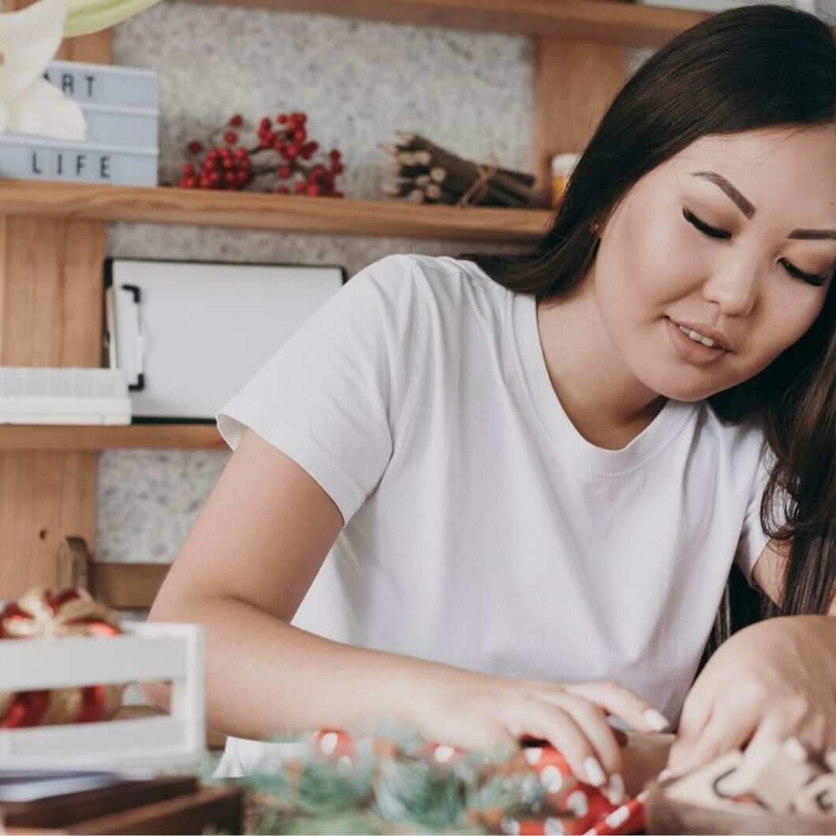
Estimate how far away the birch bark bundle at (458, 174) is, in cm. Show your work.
Endpoints: (389, 193), (549, 203)
True size ≈ 27.2 cm
Size in pixels = sqrt((549 - 389)^2 + (203 - 193)^2) = 160 px
Focal length ≈ 1320 px
Depth = focal length * true size / size in pixels = 1320 * 27.2 / 160 = 224.4 cm
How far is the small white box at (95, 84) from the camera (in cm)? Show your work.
Endpoints: (46, 78), (159, 88)
True size ≈ 17.7 cm
Size in pixels = sqrt((159 - 46)^2 + (88 - 78)^2) = 113 px
Depth = focal length * true size / size in pixels = 1320 * 17.7 / 113 = 206.8 cm
